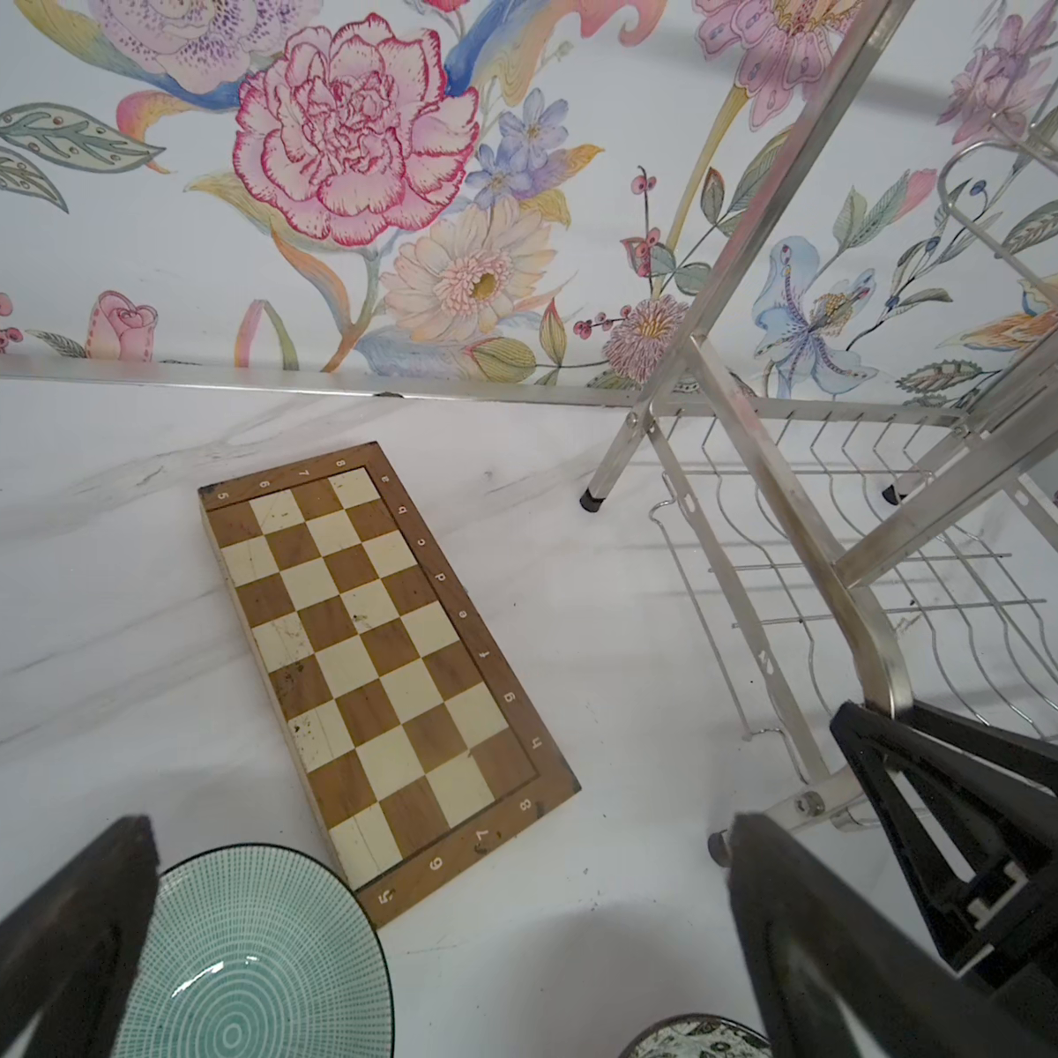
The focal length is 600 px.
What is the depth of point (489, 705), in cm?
31.7
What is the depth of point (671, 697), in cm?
37.7
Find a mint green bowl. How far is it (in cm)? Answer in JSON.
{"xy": [261, 979], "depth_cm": 24.6}
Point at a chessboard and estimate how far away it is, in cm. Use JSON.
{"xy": [431, 765], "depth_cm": 29.2}
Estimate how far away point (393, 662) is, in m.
0.320
